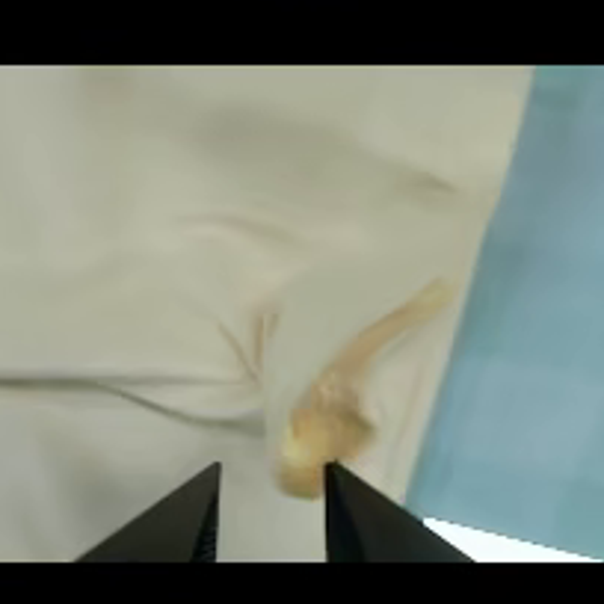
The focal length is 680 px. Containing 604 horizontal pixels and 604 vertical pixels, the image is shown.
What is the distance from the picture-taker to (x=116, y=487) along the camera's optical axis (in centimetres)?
27.5

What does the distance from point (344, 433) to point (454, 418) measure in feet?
0.127

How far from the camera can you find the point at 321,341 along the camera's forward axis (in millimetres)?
230

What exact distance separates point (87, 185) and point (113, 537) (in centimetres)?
12.8

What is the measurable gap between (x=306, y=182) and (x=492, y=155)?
55 mm

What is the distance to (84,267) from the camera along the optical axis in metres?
0.237

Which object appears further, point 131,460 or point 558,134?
point 131,460

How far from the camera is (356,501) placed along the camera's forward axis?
163 mm

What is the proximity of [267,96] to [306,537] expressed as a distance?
169mm

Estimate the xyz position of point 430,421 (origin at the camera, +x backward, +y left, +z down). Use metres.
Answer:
(-0.238, -0.045, 0.042)

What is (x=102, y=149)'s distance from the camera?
0.220 meters

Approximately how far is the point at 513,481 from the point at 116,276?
15.9cm

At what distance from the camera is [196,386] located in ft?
0.816

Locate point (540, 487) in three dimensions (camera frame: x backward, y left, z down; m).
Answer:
(-0.243, -0.085, 0.066)

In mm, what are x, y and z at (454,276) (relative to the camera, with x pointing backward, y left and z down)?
(-217, -48, -8)

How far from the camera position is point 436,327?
224 mm

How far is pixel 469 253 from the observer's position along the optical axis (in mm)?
214

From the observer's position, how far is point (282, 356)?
0.236 meters

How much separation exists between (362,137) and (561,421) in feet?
0.379
